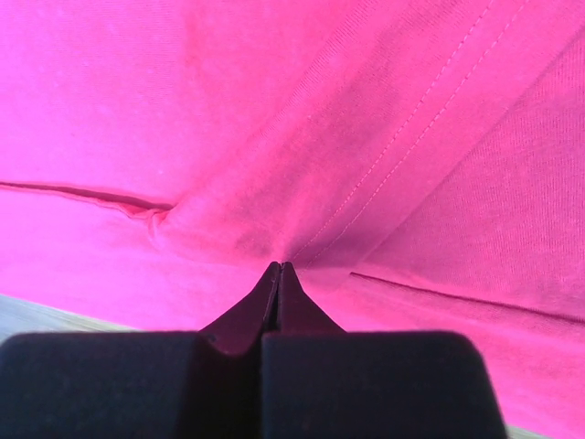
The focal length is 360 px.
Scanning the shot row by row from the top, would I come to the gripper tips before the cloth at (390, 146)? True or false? False.
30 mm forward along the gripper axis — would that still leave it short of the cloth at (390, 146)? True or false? False
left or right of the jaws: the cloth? That's right.
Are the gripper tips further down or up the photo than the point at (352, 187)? In the photo, the gripper tips appear further down.
